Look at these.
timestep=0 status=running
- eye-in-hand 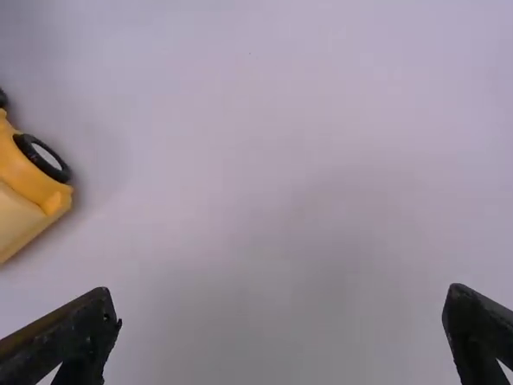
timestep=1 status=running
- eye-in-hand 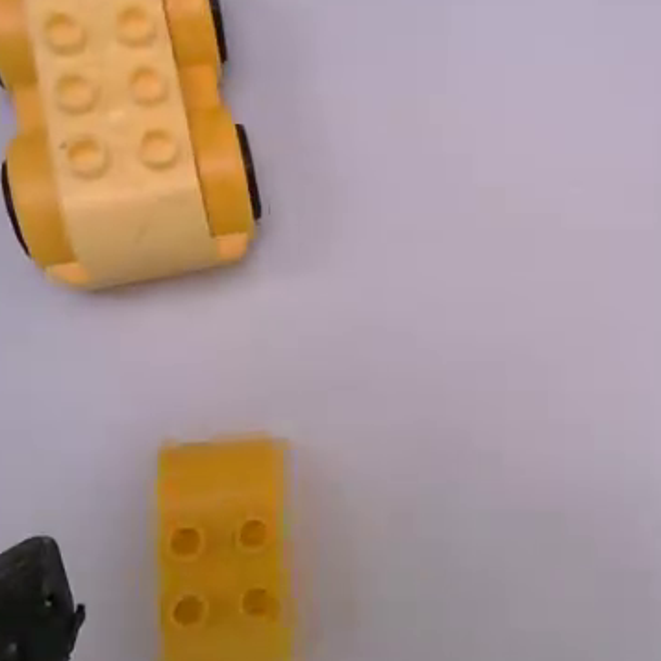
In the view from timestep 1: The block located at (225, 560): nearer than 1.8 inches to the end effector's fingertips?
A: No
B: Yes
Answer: A
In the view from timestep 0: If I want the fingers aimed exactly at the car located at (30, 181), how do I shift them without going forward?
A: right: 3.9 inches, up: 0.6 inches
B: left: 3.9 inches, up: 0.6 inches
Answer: B
